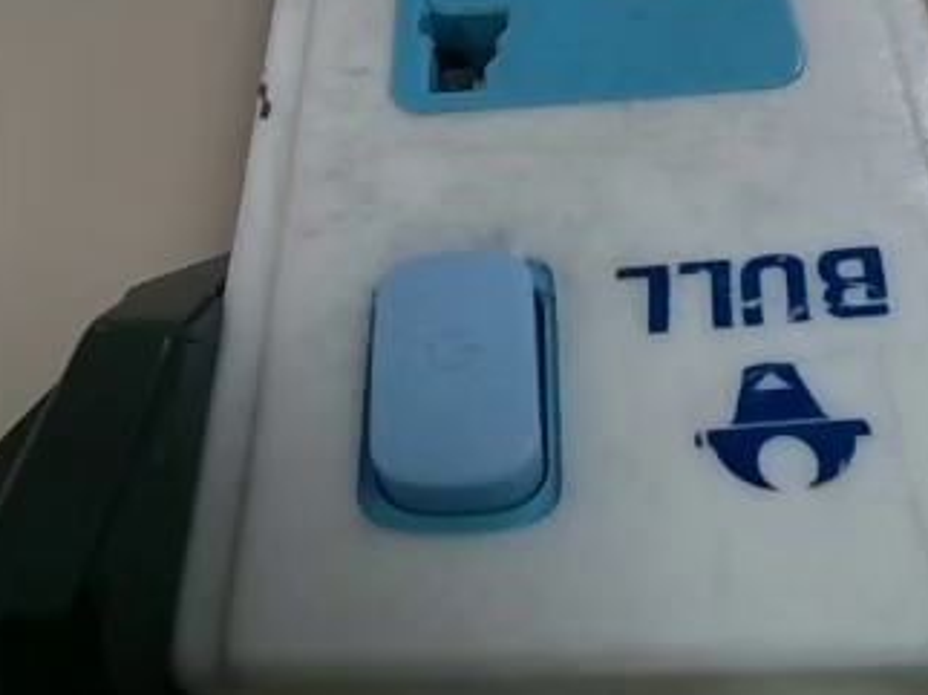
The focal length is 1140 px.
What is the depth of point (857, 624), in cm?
6.3
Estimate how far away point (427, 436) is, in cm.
6.9
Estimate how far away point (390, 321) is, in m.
0.074
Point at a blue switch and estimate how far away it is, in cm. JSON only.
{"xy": [459, 457], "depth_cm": 6.8}
